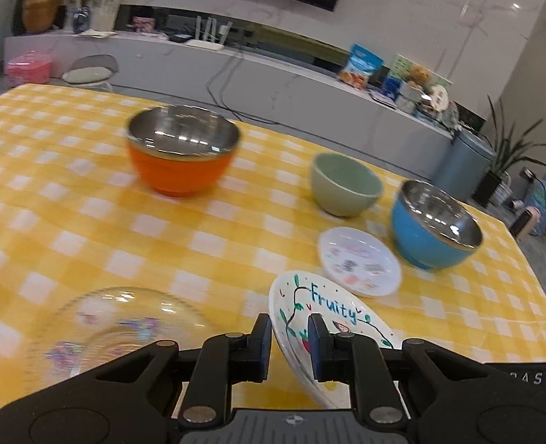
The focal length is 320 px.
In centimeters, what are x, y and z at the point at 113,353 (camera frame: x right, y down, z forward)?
(-11.0, 8.6, 18.3)

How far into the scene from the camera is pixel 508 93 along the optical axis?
151.2cm

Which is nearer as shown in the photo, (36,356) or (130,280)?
(36,356)

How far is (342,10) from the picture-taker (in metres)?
1.449

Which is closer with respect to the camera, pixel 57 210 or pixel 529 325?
pixel 57 210

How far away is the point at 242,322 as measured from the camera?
0.243 meters

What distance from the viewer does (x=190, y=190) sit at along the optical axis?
1.067ft

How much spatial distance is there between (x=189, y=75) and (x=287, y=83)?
52.7 cm

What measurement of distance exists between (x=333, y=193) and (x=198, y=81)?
1484 mm

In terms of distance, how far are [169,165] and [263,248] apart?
12.2cm

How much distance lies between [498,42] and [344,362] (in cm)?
216.1

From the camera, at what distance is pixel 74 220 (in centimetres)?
27.0

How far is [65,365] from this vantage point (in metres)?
0.159

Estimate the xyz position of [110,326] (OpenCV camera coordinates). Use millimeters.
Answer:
(-117, 72, 197)

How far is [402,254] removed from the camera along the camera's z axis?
0.366 meters

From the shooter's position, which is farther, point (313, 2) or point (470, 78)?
point (470, 78)

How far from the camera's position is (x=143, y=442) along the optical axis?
4.7 cm

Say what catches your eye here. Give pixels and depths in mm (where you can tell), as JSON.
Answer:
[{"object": "long white counter", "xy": [250, 73], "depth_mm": 1511}, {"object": "yellow checked tablecloth", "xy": [58, 226], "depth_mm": 258}, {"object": "small white sticker plate", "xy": [358, 260], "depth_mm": 334}, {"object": "green bowl", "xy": [345, 184]}, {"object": "orange steel bowl", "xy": [182, 156], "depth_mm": 278}, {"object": "chair", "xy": [88, 75], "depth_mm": 1160}]
